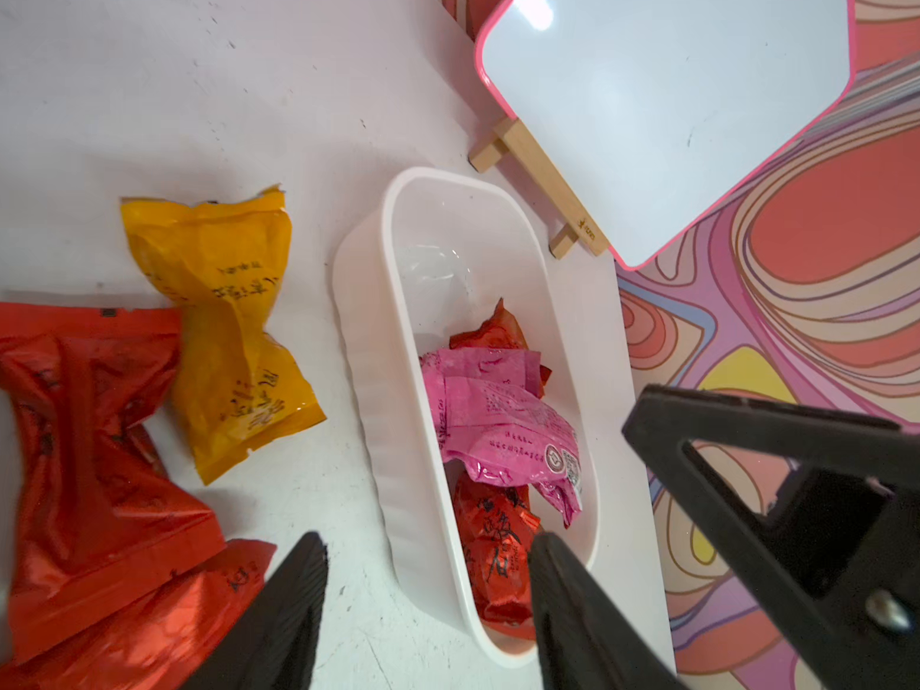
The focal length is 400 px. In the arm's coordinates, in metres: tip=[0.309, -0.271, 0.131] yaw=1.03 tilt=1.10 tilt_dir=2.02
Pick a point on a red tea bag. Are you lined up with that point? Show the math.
Red tea bag: pixel (112, 530)
Going straight down, the gripper lands at: (255, 534)
Error right in the picture ≈ -0.046 m
Error up in the picture ≈ 0.004 m
Picture right, in the arm's axes = (cos(yaw), sin(yaw)) = (cos(1.03), sin(1.03)) = (0.515, 0.857)
Picture up, in the arm's axes = (-sin(yaw), cos(yaw)) = (-0.857, 0.515)
Move = error right × picture right + error up × picture up = -0.046 × (0.515, 0.857) + 0.004 × (-0.857, 0.515) = (-0.027, -0.037) m
New position = tip + move = (0.309, -0.271) + (-0.027, -0.037) = (0.282, -0.308) m
Length of the move = √((-0.027)² + (-0.037)²) = 0.046 m
Lined up (within 0.02 m)? 0.046 ≥ 0.02, so no
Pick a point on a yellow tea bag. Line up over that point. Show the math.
Yellow tea bag: pixel (210, 251)
Going straight down, the gripper lands at: (255, 534)
Error right in the picture ≈ -0.043 m
Error up in the picture ≈ 0.086 m
Picture right, in the arm's axes = (cos(yaw), sin(yaw)) = (cos(1.03), sin(1.03)) = (0.515, 0.857)
Picture up, in the arm's axes = (-sin(yaw), cos(yaw)) = (-0.857, 0.515)
Move = error right × picture right + error up × picture up = -0.043 × (0.515, 0.857) + 0.086 × (-0.857, 0.515) = (-0.096, 0.007) m
New position = tip + move = (0.309, -0.271) + (-0.096, 0.007) = (0.213, -0.264) m
Length of the move = √((-0.096)² + 0.007²) = 0.096 m
Lined up to begin with (within 0.02 m)? 0.096 ≥ 0.02, so no
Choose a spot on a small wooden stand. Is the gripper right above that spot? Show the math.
Small wooden stand: pixel (509, 138)
Going straight down, the gripper lands at: (255, 534)
Error right in the picture ≈ 0.164 m
Error up in the picture ≈ 0.280 m
Picture right, in the arm's axes = (cos(yaw), sin(yaw)) = (cos(1.03), sin(1.03)) = (0.515, 0.857)
Picture up, in the arm's axes = (-sin(yaw), cos(yaw)) = (-0.857, 0.515)
Move = error right × picture right + error up × picture up = 0.164 × (0.515, 0.857) + 0.280 × (-0.857, 0.515) = (-0.155, 0.285) m
New position = tip + move = (0.309, -0.271) + (-0.155, 0.285) = (0.154, 0.014) m
Length of the move = √((-0.155)² + 0.285²) = 0.324 m
Lined up (within 0.02 m)? 0.324 ≥ 0.02, so no
